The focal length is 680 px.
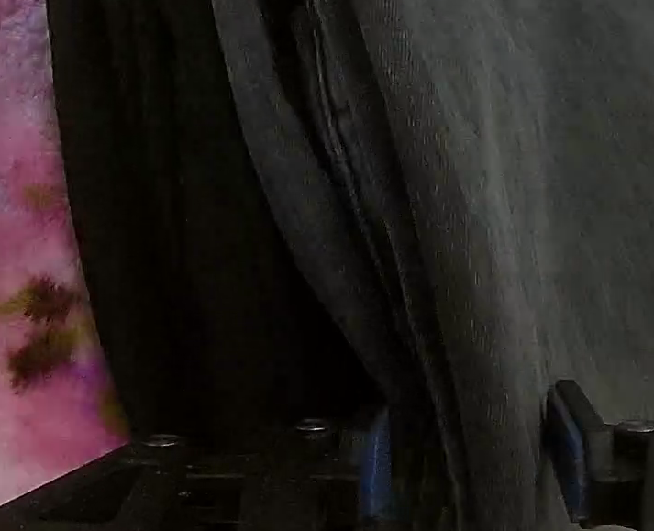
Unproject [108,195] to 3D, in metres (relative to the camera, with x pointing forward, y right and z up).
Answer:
(0.153, -0.052, 0.015)

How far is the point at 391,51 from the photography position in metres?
0.110

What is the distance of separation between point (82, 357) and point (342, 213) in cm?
7.2

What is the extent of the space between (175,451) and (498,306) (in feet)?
0.190

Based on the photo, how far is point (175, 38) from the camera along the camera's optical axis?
0.158m

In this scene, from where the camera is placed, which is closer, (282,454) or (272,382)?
(282,454)

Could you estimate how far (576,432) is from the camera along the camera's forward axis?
96 mm

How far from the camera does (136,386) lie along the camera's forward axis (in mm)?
151

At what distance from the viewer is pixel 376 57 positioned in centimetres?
11.2

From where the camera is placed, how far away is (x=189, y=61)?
0.520 ft

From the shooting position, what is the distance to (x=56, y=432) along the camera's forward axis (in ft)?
0.471

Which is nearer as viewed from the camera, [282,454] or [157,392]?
[282,454]

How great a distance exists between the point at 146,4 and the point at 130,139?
0.035m

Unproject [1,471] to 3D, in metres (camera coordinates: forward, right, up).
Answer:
(0.134, -0.075, -0.046)

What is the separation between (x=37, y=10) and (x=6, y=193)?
54 millimetres

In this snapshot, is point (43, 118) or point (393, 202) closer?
point (393, 202)

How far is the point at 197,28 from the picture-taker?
0.522 feet

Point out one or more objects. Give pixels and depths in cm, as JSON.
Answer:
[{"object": "black folded garment", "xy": [140, 147], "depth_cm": 15.6}]
